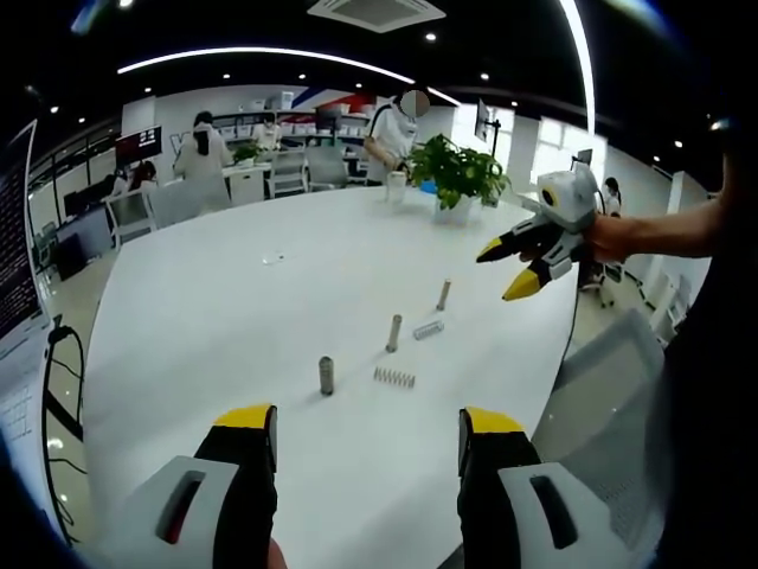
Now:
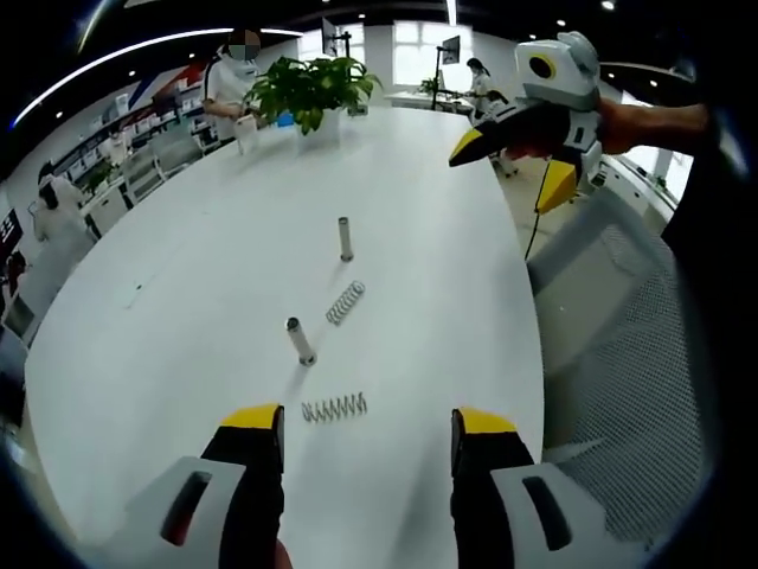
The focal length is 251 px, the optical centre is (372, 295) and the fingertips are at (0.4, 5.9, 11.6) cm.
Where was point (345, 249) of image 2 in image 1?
[441, 302]
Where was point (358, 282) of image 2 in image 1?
[440, 323]
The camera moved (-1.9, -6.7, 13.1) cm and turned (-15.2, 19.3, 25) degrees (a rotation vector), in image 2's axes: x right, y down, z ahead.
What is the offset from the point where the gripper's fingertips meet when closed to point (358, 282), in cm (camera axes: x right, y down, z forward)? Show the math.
Match in image 1: (440, 323)
Lens distortion: small
Without the rotation = (440, 323) rotated by (15.2, -19.3, -25) degrees = (347, 245)
Parallax in y = 245 - 282 = -37 px
Pixels from centre = 245 - 295 = -50 px
Depth = (focal length × move down - pixels from centre × move ahead) / parallax = (251 × (-6.7) - (-50) × 13.1) / (-37) = (-1681.7 - (-655)) / (-37) = -1026.7 / (-37) = 27.7 cm
Right of the camera = (x - centre x) × depth / focal length = (358 - 372) × 27.7 / 251 = -1.5 cm
Down from the camera = (y - centre y) × depth / focal length = (282 - 295) × 27.7 / 251 = -1.4 cm
Offset = (right, down, depth) - fingertips = (-1.5, -1.4, 27.7) - (0.4, 5.9, 11.6) = (-1.9, -7.3, 16.1) cm
Would the fingertips close on that exact spot? no
